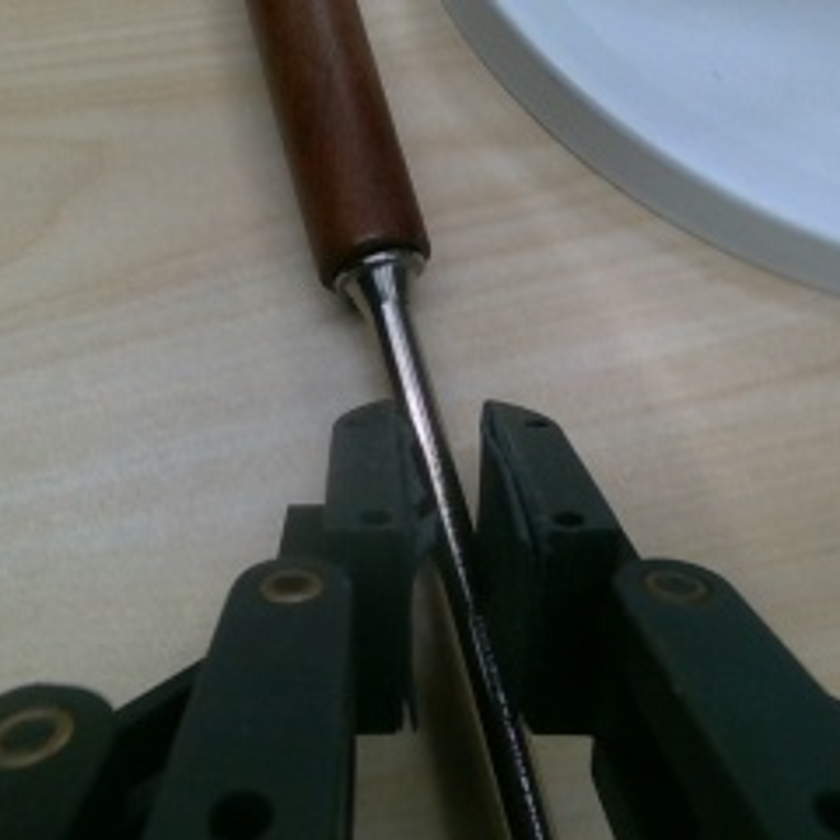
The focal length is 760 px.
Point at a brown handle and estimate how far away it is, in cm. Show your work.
Location: (348, 169)
Opposite edges: (286, 144), (390, 115)
Span in the image = √((390 − 286)² + (144 − 115)²) = 108 px
Actual span ≈ 1.6 cm
Distance = focal length × actual span ÷ span in the image = 760 × 1.6 ÷ 108 = 11.3 cm
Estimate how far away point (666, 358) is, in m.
0.124
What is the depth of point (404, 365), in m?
0.095
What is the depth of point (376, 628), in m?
0.076
